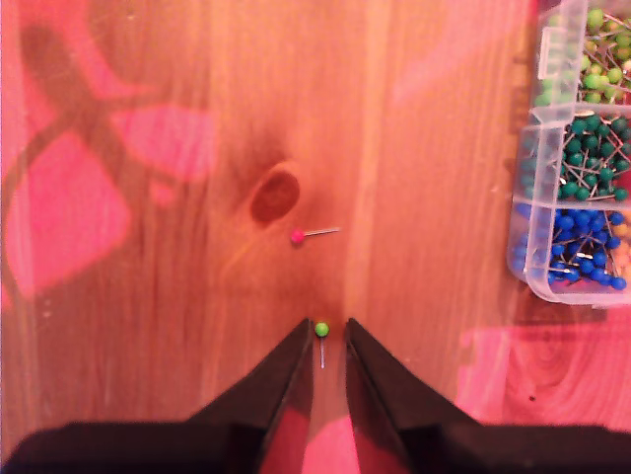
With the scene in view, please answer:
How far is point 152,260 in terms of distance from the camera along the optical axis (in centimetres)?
12.5

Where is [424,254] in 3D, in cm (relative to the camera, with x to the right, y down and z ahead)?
(3.0, 0.4, 13.2)

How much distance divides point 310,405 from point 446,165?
7.7cm

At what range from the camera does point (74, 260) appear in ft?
0.402

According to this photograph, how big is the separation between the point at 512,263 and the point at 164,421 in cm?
11.4

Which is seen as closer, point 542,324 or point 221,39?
point 221,39

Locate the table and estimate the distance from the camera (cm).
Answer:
(148, 296), 12.6 cm

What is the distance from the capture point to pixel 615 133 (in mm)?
124

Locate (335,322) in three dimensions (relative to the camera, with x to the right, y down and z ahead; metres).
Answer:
(0.004, 0.025, 0.134)

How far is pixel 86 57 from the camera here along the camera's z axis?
0.374 ft

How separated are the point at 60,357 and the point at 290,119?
93 mm

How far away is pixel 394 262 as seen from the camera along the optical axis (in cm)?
13.2

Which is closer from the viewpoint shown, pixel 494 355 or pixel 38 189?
pixel 38 189

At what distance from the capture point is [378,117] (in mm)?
124

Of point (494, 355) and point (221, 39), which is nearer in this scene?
point (221, 39)

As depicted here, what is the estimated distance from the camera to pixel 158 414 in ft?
0.436

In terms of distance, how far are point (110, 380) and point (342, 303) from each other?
0.232 feet

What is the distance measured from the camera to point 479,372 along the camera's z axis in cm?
14.1
